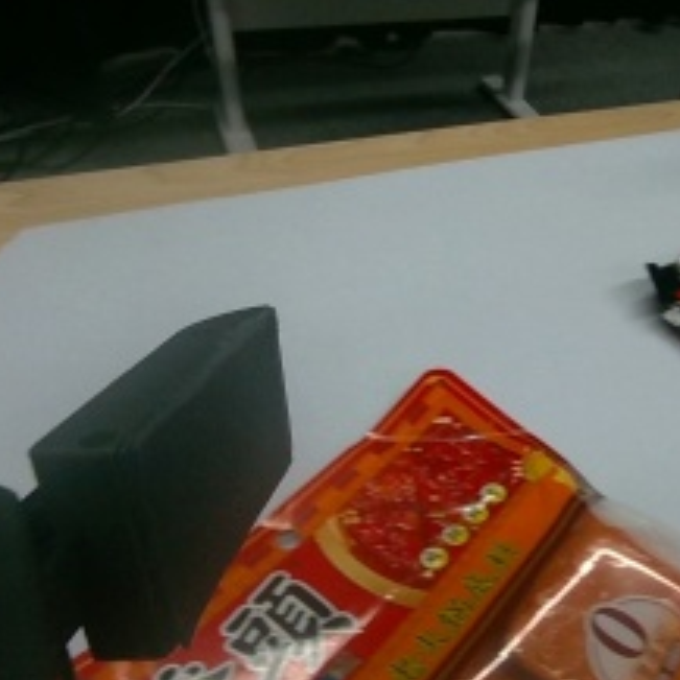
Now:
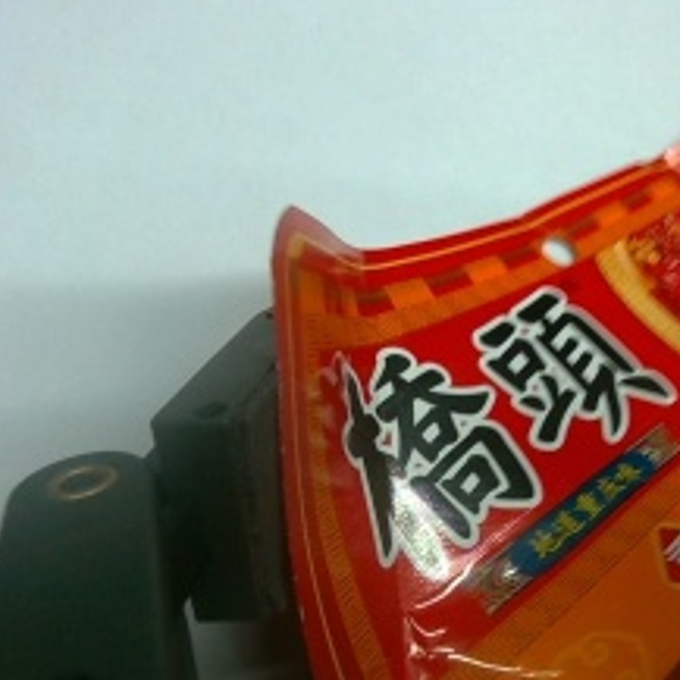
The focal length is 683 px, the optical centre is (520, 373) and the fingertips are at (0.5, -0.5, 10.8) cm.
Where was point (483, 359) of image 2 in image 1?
[227, 642]
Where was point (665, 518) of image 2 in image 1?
out of view
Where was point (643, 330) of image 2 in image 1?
[343, 580]
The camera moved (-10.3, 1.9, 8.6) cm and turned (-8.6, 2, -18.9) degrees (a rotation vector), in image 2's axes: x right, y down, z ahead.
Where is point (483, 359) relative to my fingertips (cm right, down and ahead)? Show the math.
Match in image 1: (227, 642)
Lens distortion: small
Corrected for the turn = (227, 642) rotated by (8.6, -2, 18.9) degrees = (156, 426)
Parallax in x = 156 − 483 = -327 px
Pixels from centre = 156 − 520 = -364 px
Depth = (focal length × move right − pixels from centre × move ahead) / parallax = (683 × (-10.3) − (-364) × 8.6) / (-327) = (-7034.9 − (-3130.4)) / (-327) = -3904.5 / (-327) = 11.9 cm
Right of the camera = (x − centre x) × depth / focal length = (483 − 520) × 11.9 / 683 = -0.6 cm
Down from the camera = (y − centre y) × depth / focal length = (359 − 373) × 11.9 / 683 = -0.2 cm
From the fingertips = (right, down, depth) − fingertips = (-0.6, -0.2, 11.9) − (0.5, -0.5, 10.8) = (-1.1, 0.3, 1.1) cm
Between the fingers? maybe
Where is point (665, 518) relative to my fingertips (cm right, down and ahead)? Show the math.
Match in image 1: out of view, so can't triangulate
Depth by eye ≈ 11.3 cm
Right of the camera = (x − centre x) × depth / focal length = (665 − 520) × 11.3 / 683 = 2.4 cm
Down from the camera = (y − centre y) × depth / focal length = (518 − 373) × 11.3 / 683 = 2.4 cm
From the fingertips = (right, down, depth) − fingertips = (2.4, 2.4, 11.3) − (0.5, -0.5, 10.8) = (1.9, 2.9, 0.5) cm
Between the fingers? no
